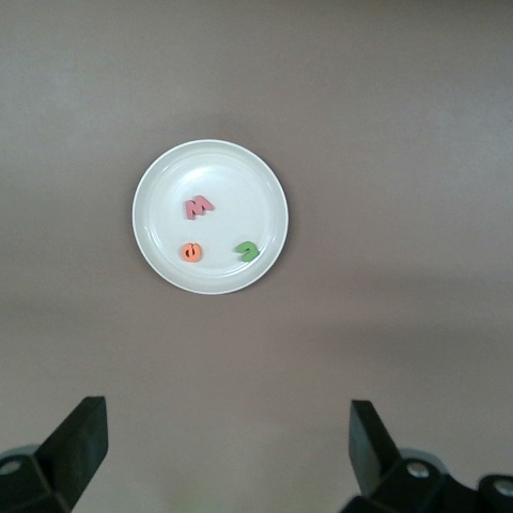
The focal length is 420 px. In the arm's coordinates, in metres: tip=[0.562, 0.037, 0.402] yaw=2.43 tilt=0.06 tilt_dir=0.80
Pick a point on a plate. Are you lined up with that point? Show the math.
Plate: pixel (207, 195)
Where the gripper would land: (249, 252)
Error right in the picture ≈ -0.053 m
Error up in the picture ≈ 0.076 m
Picture right, in the arm's axes = (cos(yaw), sin(yaw)) = (cos(2.43), sin(2.43)) = (-0.757, 0.653)
Picture up, in the arm's axes = (-sin(yaw), cos(yaw)) = (-0.653, -0.757)
Move = error right × picture right + error up × picture up = -0.053 × (-0.757, 0.653) + 0.076 × (-0.653, -0.757) = (-0.010, -0.092) m
Target = tip + move = (0.562, 0.037) + (-0.010, -0.092) = (0.552, -0.055) m
Distance to move = √((-0.010)² + (-0.092)²) = 0.093 m
Lined up (within 0.02 m)? 0.093 ≥ 0.02, so no
